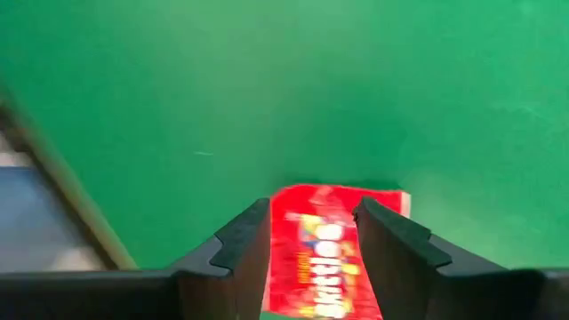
Input: i need the depth for the spot at (342, 70)
In inches, please. Tell me briefly.
Output: The camera is 5.3 inches from the spot at (342, 70).
Input: which of the spot at (220, 149) and the spot at (115, 261) does the camera see from farther away
Tell me briefly.
Output: The spot at (115, 261) is further.
Input: How far is the spot at (328, 206) from where the picture was taken in inches? Tell me briefly.
Output: I'd say 5.7 inches.
Input: ok so the spot at (211, 87) and the spot at (489, 130), which one is further away from the camera in this shot
Tell me briefly.
Output: I think the spot at (211, 87).
